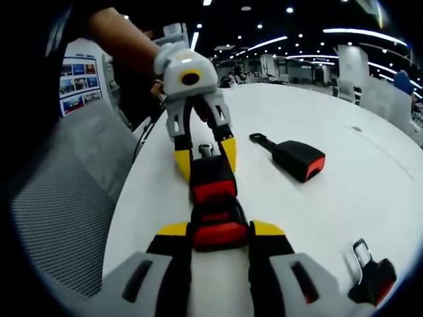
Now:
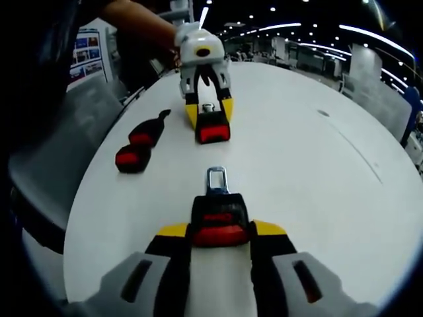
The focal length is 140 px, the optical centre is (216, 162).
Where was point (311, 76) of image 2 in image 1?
[304, 87]
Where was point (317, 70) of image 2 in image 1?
[307, 80]
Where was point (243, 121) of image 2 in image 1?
hidden
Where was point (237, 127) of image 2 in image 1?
hidden
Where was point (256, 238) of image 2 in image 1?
on the gripper
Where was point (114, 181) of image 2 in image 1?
hidden
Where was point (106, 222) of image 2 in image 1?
out of view
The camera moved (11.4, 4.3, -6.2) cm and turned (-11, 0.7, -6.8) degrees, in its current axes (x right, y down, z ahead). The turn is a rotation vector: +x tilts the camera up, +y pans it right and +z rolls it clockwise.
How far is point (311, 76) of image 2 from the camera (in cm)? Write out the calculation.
Same point in image 1: (304, 87)
Lens distortion: too large to triangulate
Depth by eye ~ 341.4 cm
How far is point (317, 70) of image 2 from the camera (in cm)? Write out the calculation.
Same point in image 1: (307, 80)
Lens distortion: too large to triangulate
Depth by eye ~ 333.5 cm
